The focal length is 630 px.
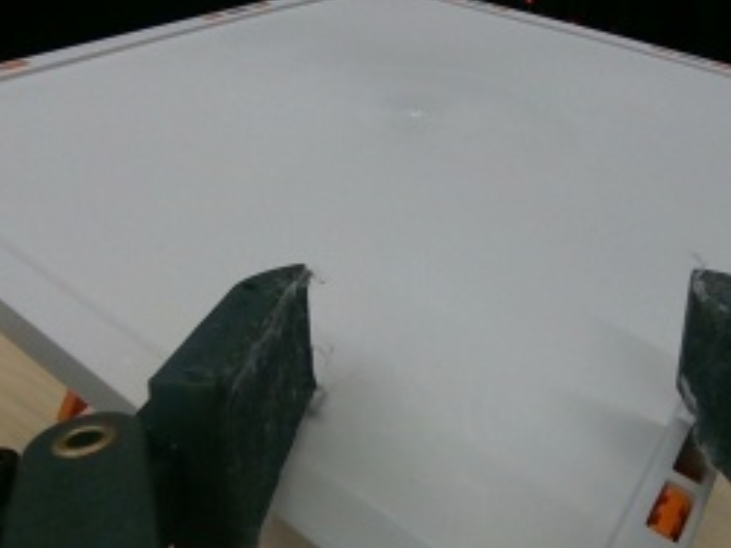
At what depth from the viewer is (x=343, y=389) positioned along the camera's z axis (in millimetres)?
100

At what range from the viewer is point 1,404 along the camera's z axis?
33.4 centimetres

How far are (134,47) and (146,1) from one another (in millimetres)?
1035

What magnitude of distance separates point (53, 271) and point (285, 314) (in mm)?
83

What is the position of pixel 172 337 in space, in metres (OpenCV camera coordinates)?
(-0.032, 0.011, 0.109)

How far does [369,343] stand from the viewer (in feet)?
0.369

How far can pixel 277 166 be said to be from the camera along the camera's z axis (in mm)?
183

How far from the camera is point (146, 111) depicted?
20.8 centimetres

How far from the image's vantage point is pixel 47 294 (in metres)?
0.136

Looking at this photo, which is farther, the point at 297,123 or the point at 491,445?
the point at 297,123

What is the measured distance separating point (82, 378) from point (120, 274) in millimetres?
38

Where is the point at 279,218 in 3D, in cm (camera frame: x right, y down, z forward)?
(-2.1, -1.4, 16.2)

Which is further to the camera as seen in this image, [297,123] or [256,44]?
[256,44]

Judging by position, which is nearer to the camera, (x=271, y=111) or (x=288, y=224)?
(x=288, y=224)

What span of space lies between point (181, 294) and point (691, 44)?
2200 millimetres

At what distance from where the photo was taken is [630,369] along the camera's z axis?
10.4 centimetres

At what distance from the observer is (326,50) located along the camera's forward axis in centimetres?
25.8

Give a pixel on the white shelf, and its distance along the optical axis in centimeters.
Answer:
(410, 213), 16.6 centimeters
